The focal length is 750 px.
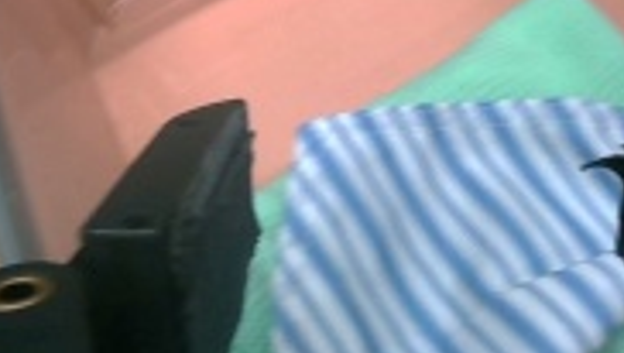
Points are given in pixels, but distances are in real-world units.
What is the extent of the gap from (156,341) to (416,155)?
0.124 meters

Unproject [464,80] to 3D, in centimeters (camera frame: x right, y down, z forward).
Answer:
(4.4, -2.7, 21.0)

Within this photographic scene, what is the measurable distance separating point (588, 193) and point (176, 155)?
13.1 cm

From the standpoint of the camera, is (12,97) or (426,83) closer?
(12,97)

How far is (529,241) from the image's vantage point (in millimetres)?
180

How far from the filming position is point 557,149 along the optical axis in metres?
0.194

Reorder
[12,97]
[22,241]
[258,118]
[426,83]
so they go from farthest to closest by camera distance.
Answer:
[258,118]
[426,83]
[12,97]
[22,241]

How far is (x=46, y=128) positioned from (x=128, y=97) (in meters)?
0.072

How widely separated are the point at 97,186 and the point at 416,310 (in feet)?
0.309

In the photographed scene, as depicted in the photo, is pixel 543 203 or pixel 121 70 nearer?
pixel 543 203

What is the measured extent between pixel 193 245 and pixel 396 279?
0.354 ft

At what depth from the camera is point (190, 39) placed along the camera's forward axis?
268 mm

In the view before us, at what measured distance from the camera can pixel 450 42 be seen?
0.245m

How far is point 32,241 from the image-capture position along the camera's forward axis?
14.7 cm

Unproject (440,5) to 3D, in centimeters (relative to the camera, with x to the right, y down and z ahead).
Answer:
(4.5, -5.9, 25.3)

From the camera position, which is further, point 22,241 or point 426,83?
point 426,83

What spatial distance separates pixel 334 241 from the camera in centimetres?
18.2

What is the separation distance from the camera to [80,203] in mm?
187

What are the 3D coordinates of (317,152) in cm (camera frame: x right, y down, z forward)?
(0.2, -0.6, 18.9)

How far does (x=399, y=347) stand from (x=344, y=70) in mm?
107

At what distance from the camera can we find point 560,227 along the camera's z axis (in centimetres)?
18.1

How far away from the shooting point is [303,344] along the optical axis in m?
0.175

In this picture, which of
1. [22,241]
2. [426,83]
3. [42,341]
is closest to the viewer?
[42,341]
